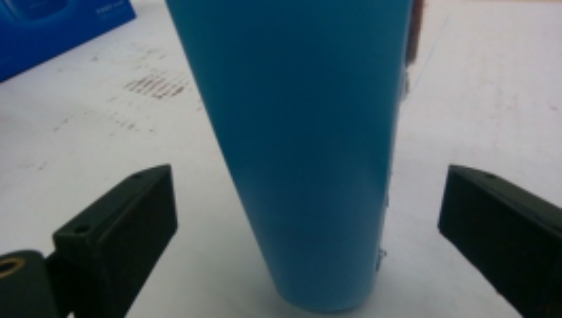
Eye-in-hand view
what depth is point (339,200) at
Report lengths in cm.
Its depth is about 6.3 cm.
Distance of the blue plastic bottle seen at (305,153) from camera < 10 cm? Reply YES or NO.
YES
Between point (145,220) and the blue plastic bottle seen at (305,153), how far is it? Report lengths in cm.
That's roughly 4.8 cm.
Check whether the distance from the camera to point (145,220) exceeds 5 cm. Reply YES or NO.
YES
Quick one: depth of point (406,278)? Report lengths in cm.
I'd say 12.0 cm.
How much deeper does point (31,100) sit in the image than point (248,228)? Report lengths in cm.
Point (31,100) is farther by 15.2 cm.
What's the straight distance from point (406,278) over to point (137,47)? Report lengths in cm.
Looks like 39.5 cm.
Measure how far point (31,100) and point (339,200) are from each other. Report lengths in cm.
About 37.2 cm.
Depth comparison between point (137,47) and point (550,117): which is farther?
Point (137,47) is further away.
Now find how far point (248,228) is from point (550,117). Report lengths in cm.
About 19.0 cm apart.
